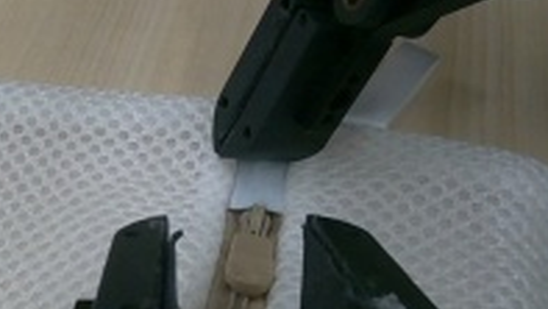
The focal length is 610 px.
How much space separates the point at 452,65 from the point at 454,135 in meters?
0.03

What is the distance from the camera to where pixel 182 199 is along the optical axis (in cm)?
14.1

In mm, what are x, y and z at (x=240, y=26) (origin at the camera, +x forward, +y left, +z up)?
(192, 11, 39)

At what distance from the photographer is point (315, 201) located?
14.4 centimetres

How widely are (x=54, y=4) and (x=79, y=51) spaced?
0.02 meters

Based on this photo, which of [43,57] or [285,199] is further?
[43,57]

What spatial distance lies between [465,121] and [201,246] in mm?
83

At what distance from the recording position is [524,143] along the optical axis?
17.2 centimetres

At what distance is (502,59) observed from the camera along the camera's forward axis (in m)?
0.19

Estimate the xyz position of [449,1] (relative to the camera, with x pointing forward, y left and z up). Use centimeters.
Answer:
(11.2, -2.9, 2.6)

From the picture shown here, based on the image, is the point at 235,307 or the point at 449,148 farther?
the point at 449,148

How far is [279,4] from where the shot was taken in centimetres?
12.6

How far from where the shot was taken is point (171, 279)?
0.292 ft

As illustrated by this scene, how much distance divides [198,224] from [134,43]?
72mm

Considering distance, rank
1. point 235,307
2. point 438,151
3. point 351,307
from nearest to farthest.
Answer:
point 351,307, point 235,307, point 438,151

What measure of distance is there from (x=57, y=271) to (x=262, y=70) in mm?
63

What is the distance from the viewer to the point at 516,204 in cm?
14.3

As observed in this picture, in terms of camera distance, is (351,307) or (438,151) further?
(438,151)

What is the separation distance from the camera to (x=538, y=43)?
19.5 cm

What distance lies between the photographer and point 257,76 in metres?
0.13

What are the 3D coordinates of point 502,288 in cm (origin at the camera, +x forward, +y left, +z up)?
(13.3, -4.8, -2.9)

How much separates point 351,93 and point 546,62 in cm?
8.5

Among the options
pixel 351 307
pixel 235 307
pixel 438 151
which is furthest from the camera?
pixel 438 151
